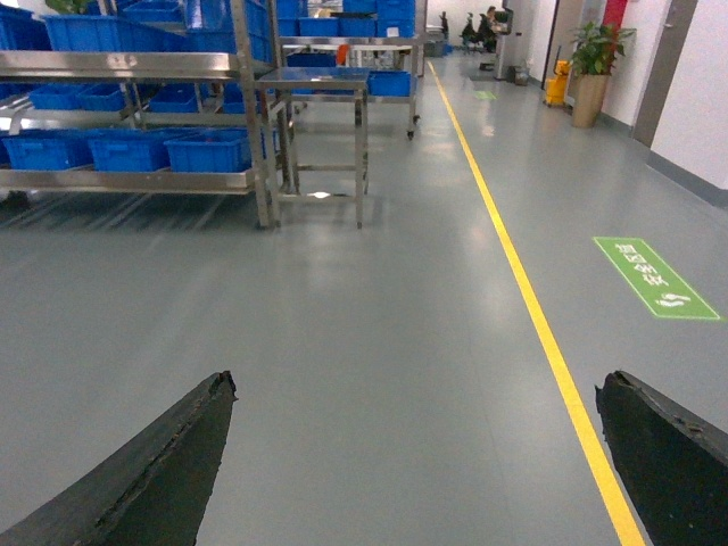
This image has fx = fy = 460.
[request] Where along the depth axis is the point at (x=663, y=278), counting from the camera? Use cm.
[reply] 212.8 cm
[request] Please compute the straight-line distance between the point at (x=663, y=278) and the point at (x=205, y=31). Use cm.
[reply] 260.8 cm
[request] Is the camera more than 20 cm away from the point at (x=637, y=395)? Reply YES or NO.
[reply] NO
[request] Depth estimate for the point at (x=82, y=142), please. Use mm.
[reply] 2457 mm
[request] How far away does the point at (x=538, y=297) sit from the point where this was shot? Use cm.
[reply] 197.3 cm
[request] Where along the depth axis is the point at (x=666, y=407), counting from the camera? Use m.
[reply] 0.087 m
